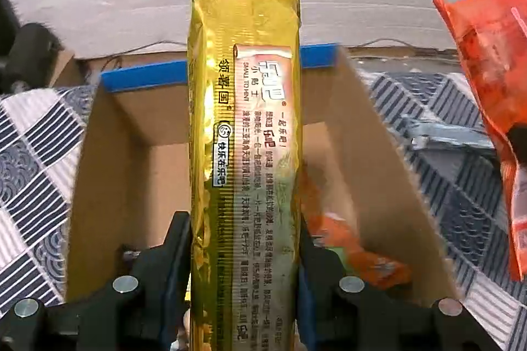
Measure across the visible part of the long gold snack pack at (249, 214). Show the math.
True size: about 2.9 cm
Edge pixels: (191, 213), (299, 216)
Size in pixels = sqrt((299 - 191)^2 + (216 - 213)^2) = 108 px
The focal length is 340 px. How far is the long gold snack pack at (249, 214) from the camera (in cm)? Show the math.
Distance from the camera = focal length * true size / size in pixels = 340 * 2.9 / 108 = 9.1 cm
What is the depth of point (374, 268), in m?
0.208
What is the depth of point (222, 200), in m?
0.087
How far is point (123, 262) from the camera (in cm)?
26.4
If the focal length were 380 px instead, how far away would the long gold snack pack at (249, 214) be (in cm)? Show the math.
Distance from the camera = focal length * true size / size in pixels = 380 * 2.9 / 108 = 10.2 cm
